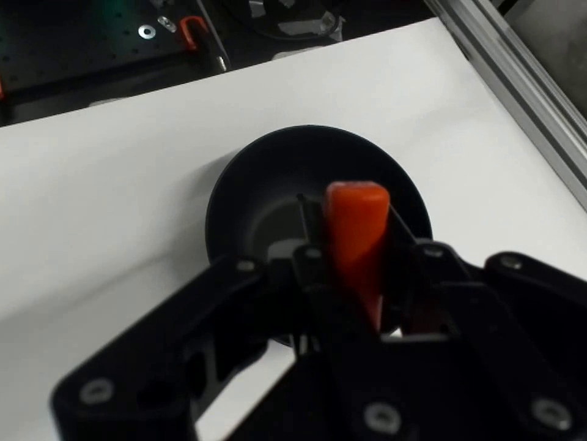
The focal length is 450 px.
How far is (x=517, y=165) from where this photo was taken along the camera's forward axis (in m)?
0.50

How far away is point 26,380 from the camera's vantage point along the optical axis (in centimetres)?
31.4

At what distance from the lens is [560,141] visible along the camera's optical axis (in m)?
0.50

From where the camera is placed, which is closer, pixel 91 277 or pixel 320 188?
pixel 91 277

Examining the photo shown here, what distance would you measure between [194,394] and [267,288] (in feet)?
0.13

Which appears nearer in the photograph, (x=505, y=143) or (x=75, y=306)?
(x=75, y=306)

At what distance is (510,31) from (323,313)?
0.55 metres

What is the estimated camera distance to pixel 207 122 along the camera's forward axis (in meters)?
0.43

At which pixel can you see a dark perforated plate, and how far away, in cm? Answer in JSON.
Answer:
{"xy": [66, 56], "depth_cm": 54.5}

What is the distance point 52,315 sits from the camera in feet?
1.10

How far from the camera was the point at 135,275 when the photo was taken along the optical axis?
36.5 cm

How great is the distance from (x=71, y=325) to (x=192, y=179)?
0.16m

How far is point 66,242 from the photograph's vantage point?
360 millimetres

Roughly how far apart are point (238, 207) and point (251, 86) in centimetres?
14.6

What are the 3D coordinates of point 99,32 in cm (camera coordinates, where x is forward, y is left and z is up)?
(56.8, 25.0, 24.1)

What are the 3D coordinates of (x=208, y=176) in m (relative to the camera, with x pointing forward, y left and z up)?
(0.416, 0.079, 0.041)

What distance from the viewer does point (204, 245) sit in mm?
392

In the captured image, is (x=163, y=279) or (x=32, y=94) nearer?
(x=163, y=279)
